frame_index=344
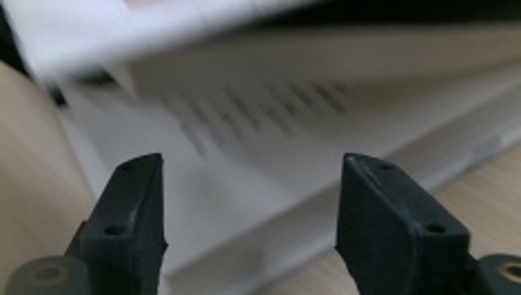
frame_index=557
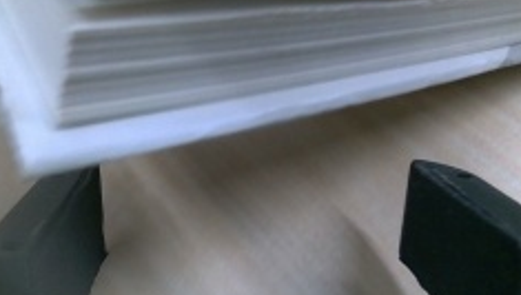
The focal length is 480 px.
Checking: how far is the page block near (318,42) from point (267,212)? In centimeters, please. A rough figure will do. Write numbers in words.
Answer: five centimetres
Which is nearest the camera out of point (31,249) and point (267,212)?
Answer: point (31,249)
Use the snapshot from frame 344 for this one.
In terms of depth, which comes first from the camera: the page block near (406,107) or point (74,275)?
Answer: point (74,275)
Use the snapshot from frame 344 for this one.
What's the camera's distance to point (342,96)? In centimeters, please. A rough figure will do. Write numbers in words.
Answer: seventeen centimetres
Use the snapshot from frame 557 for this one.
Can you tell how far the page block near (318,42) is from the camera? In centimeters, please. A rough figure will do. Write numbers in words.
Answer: eight centimetres
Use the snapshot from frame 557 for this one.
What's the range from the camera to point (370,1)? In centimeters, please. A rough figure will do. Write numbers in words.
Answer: eight centimetres
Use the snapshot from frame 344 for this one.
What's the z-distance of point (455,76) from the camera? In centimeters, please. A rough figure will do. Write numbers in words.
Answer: eighteen centimetres
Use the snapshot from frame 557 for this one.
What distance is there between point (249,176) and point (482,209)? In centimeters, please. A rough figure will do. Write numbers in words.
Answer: six centimetres
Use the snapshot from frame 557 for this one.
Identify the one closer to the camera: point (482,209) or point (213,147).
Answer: point (482,209)
